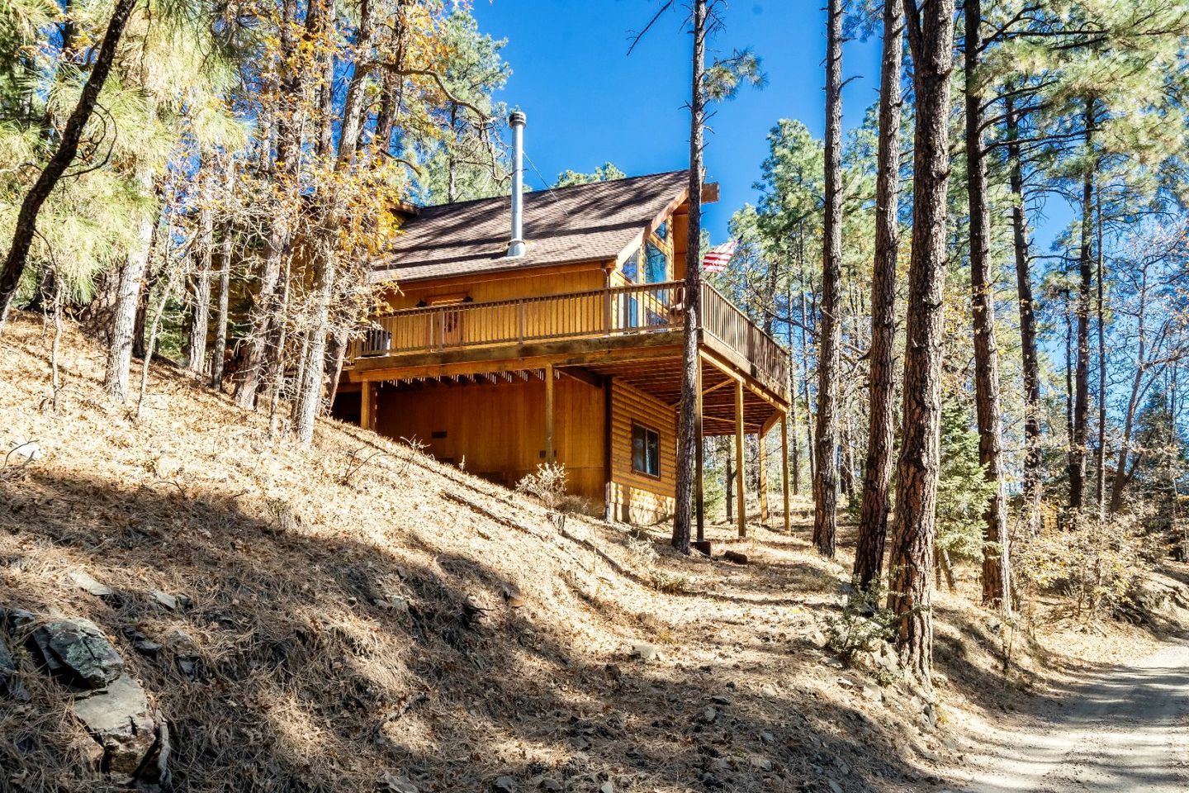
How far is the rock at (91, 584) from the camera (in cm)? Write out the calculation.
Edge pixels: (70, 572), (108, 595)
Real span: about 23.1 cm
Apparent span = sqrt((108 - 70)^2 + (595 - 572)^2) = 44 px
Focal length: about 810 px
Distance from the camera = focal length * real span / apparent span = 810 * 23.1 / 44 = 425.2 cm
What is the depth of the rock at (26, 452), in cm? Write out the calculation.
Edge pixels: (4, 461), (42, 450)
Real span: about 28.0 cm
Apparent span = sqrt((42 - 4)^2 + (461 - 450)^2) = 40 px
Distance from the camera = focal length * real span / apparent span = 810 * 28.0 / 40 = 567.0 cm
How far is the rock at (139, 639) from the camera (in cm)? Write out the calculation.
Edge pixels: (122, 628), (157, 654)
Real span: about 21.3 cm
Apparent span = sqrt((157 - 122)^2 + (654 - 628)^2) = 44 px
Distance from the camera = focal length * real span / apparent span = 810 * 21.3 / 44 = 392.1 cm
